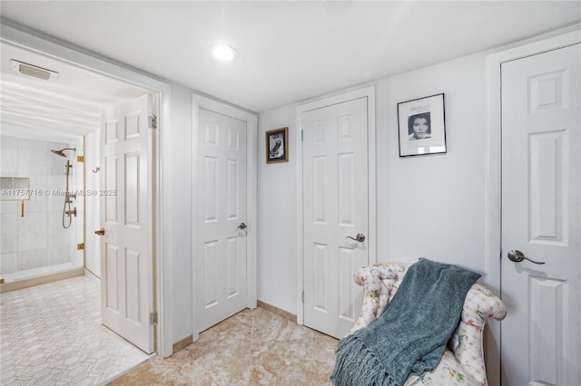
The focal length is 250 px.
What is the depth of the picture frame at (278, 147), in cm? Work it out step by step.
Opposite edges: (277, 128), (277, 162)
True size ≈ 36.7 cm
Size in pixels = 162 − 128 = 34 px
Depth = focal length × true size / size in pixels = 250 × 36.7 / 34 = 269.9 cm
